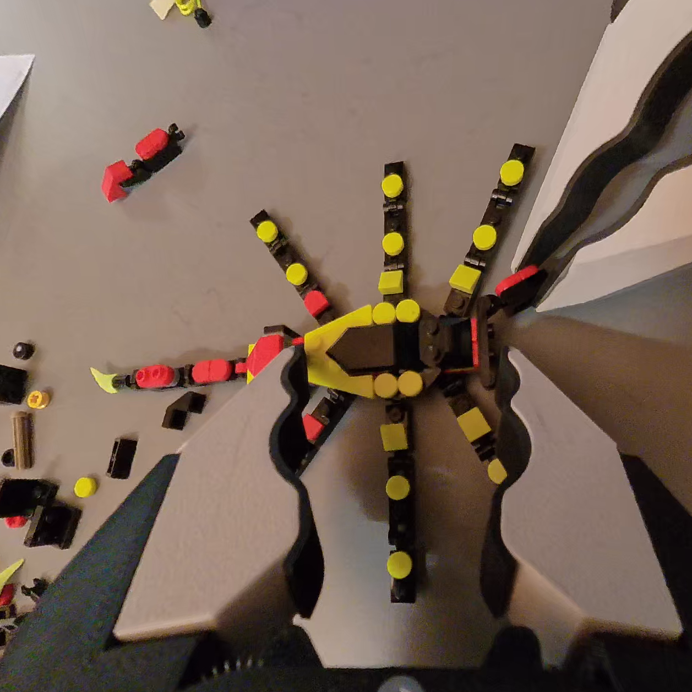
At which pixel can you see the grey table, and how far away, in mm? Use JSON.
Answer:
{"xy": [452, 17], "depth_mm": 198}

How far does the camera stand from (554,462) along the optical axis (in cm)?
8.3

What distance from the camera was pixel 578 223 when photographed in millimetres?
131

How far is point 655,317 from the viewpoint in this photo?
13.4 cm

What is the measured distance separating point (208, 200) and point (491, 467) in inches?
6.59

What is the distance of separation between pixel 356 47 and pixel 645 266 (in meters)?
0.165

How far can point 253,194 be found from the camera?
0.208 m

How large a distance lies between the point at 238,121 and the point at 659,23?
17.1 centimetres

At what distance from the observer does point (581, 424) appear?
0.304ft

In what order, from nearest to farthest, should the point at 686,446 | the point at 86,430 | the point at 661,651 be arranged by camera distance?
1. the point at 661,651
2. the point at 686,446
3. the point at 86,430

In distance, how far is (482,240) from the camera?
0.153 metres

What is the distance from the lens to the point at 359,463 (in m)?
0.156

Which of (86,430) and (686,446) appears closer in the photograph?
(686,446)

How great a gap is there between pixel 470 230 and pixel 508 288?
37 mm

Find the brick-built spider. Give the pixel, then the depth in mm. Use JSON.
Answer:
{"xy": [383, 352], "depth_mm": 141}

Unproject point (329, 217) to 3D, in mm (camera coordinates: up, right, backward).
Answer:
(50, -4, -191)

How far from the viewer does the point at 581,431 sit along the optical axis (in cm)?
9.0

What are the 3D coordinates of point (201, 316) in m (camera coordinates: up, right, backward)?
(0.010, -0.057, -0.199)
